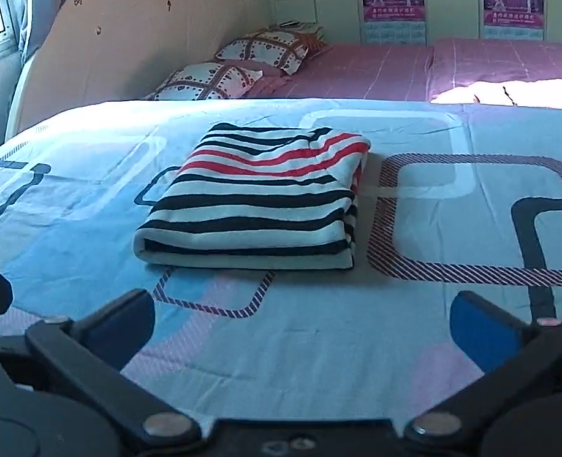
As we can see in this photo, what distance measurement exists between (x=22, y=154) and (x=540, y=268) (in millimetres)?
846

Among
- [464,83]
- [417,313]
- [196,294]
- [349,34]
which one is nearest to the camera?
[417,313]

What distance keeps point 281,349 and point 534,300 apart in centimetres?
21.2

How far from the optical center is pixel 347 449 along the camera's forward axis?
0.06 metres

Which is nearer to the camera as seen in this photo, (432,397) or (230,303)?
(432,397)

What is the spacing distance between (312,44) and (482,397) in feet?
7.23

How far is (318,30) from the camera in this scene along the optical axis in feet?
8.48

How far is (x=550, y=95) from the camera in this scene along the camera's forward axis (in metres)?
1.23

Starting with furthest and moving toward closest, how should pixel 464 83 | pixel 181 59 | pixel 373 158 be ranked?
pixel 181 59 > pixel 464 83 > pixel 373 158

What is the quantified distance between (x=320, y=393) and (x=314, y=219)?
14.7 cm

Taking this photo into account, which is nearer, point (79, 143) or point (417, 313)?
point (417, 313)

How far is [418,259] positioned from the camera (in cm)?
38.7

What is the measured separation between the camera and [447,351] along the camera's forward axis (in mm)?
299

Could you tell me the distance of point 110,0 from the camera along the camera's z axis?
4.375 feet

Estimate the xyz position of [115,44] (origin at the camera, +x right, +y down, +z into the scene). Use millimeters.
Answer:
(-580, -621, 1410)

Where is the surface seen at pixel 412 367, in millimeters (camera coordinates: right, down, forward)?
(88, 96, 292)

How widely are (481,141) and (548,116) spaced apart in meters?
0.17

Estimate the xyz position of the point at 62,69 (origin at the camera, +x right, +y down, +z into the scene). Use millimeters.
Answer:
(-666, -463, 1205)

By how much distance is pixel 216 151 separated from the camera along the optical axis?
508 millimetres

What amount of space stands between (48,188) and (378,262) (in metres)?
0.51

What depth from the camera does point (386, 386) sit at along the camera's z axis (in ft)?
0.93

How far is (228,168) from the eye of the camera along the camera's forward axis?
0.47 metres

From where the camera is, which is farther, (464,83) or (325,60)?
(325,60)
